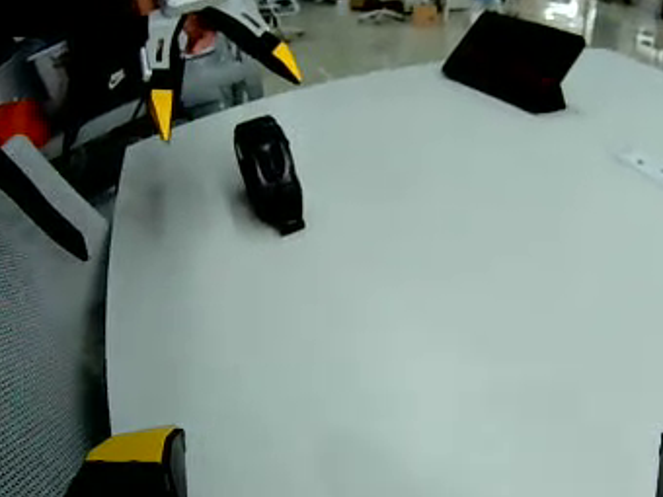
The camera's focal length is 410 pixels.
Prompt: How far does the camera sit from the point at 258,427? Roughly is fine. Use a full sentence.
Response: Relative to the camera, the point at 258,427 sits at a depth of 0.24m.

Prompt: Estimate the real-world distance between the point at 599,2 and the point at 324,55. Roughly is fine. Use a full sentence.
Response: Measured point to point, the point at 599,2 and the point at 324,55 are 3.61m apart.

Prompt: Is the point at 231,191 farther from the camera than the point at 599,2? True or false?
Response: False.

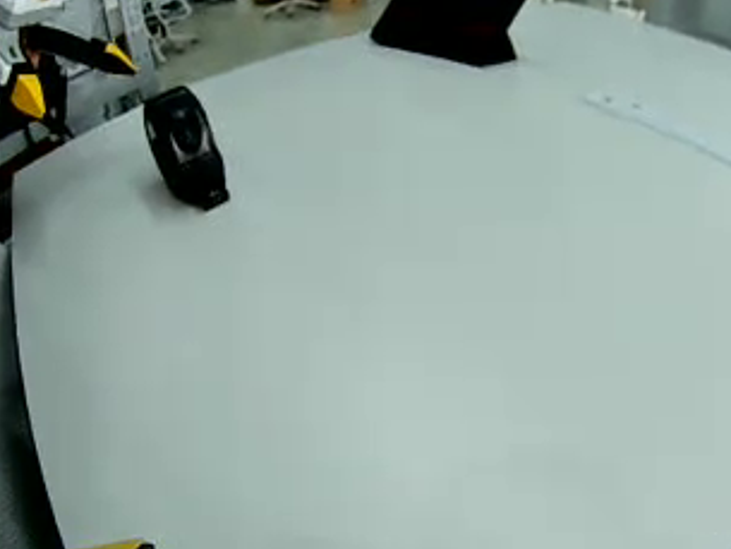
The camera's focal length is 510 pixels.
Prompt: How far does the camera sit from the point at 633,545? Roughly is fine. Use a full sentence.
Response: Relative to the camera, the point at 633,545 sits at a depth of 0.16m.

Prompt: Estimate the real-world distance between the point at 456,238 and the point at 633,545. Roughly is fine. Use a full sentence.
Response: Measured point to point, the point at 456,238 and the point at 633,545 are 0.21m apart.

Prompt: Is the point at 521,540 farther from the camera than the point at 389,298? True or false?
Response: False.

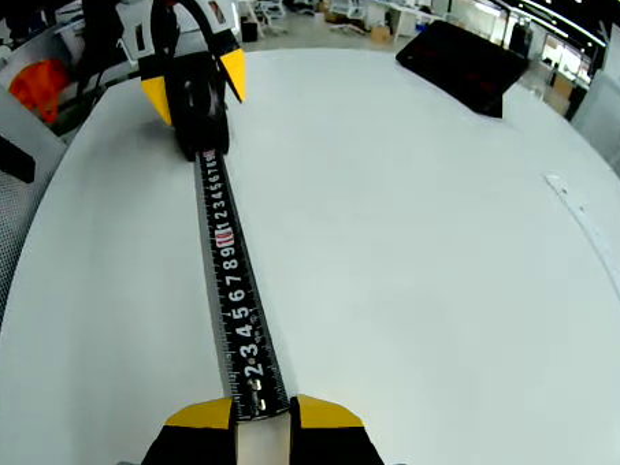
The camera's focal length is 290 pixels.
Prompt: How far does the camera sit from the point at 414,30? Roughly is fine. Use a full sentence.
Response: Relative to the camera, the point at 414,30 sits at a depth of 3.43m.

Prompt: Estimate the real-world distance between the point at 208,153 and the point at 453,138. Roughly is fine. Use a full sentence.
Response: Measured point to point, the point at 208,153 and the point at 453,138 are 0.26m apart.

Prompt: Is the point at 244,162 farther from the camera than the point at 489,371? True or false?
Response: True.

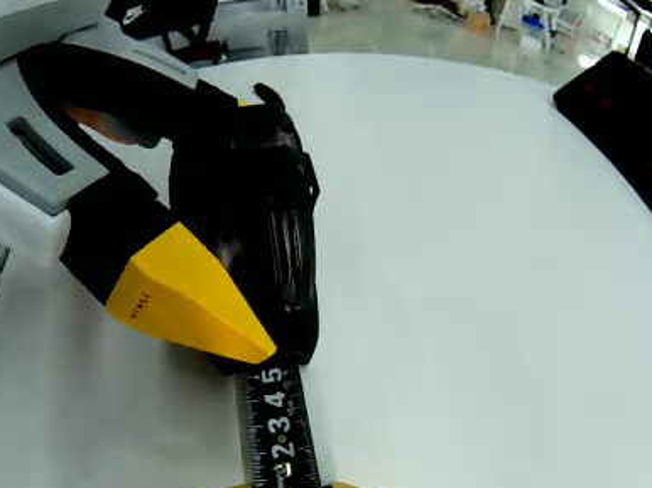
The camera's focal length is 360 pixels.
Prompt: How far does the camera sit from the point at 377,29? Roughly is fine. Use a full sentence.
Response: Relative to the camera, the point at 377,29 sits at a depth of 2.78m.

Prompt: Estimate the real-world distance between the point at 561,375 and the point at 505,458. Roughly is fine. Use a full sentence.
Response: Measured point to point, the point at 561,375 and the point at 505,458 are 0.06m apart.

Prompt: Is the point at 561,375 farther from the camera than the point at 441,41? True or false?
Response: False.

